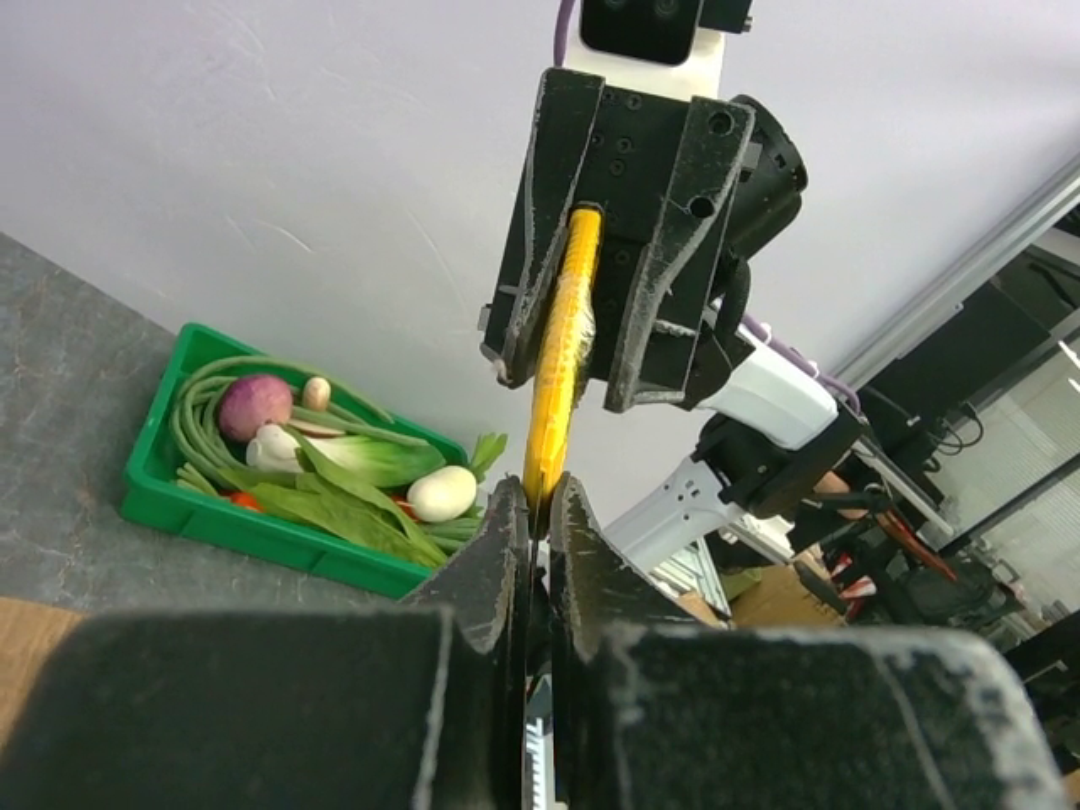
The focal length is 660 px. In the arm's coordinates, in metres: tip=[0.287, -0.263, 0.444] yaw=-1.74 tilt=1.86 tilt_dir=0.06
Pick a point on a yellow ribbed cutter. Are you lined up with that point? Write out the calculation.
Yellow ribbed cutter: at (583, 262)
Where the gripper would land if lowered straight down: (540, 492)
Gap right in the image ≈ -0.010 m, ignoring height (the point only appears right of the landing spot because of the viewpoint)
Gap up in the image ≈ 0.068 m
Image right, in the arm's axes = (cos(yaw), sin(yaw)) = (cos(-1.74), sin(-1.74)) = (-0.168, -0.986)
Image up, in the arm's axes = (-sin(yaw), cos(yaw)) = (0.986, -0.168)
Move = gap right * image right + gap up * image up = -0.010 * (-0.168, -0.986) + 0.068 * (0.986, -0.168) = (0.069, -0.002) m
New position = tip + move = (0.287, -0.263) + (0.069, -0.002) = (0.356, -0.265) m
Distance to move = sqrt(0.069^2 + (-0.002)^2) = 0.069 m
Lined up (within 0.02 m)? 0.069 >= 0.02, so no
